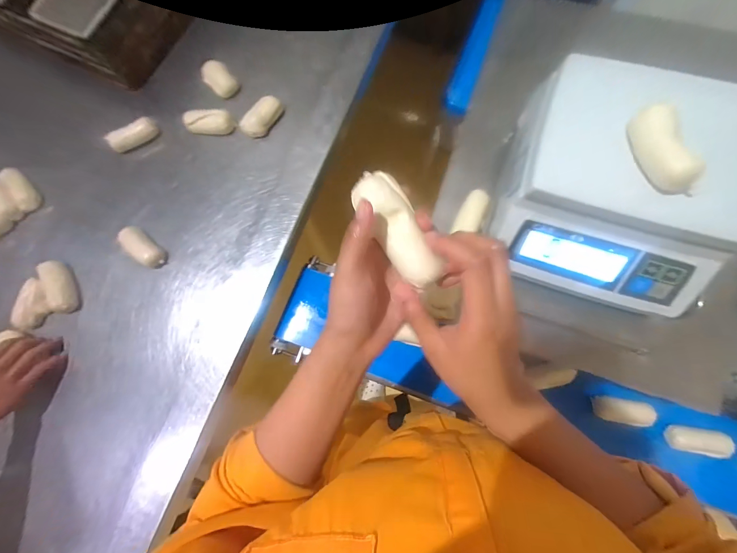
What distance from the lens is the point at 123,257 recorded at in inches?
22.07

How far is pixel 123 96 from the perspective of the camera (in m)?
0.65

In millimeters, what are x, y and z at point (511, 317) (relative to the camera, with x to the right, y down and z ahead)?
(101, 29, 229)

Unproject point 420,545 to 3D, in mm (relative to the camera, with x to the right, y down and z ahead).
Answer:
(29, 152, 181)

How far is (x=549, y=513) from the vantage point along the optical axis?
20.6 centimetres

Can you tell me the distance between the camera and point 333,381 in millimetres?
278

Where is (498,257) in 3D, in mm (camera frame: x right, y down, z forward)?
(92, -14, 230)

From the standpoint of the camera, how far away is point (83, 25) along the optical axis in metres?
0.54

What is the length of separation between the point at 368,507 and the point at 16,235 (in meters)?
0.82

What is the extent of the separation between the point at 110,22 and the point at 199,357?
0.62m

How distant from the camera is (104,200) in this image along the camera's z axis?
61.7 centimetres

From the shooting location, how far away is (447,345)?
23.8 centimetres

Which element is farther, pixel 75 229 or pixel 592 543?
pixel 75 229

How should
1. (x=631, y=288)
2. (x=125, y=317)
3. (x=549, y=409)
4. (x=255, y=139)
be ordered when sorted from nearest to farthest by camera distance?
(x=549, y=409), (x=631, y=288), (x=125, y=317), (x=255, y=139)

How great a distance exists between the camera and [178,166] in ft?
2.14

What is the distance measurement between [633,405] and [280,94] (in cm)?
87.6

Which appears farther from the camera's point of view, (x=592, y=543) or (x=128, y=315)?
(x=128, y=315)

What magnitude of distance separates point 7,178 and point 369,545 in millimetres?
855

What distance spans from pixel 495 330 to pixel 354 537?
15.5cm

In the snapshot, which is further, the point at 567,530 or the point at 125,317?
the point at 125,317

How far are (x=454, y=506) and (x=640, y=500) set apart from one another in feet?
0.65

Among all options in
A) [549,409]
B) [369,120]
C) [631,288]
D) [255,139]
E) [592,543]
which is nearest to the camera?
[592,543]

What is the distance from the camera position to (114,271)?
0.56 meters
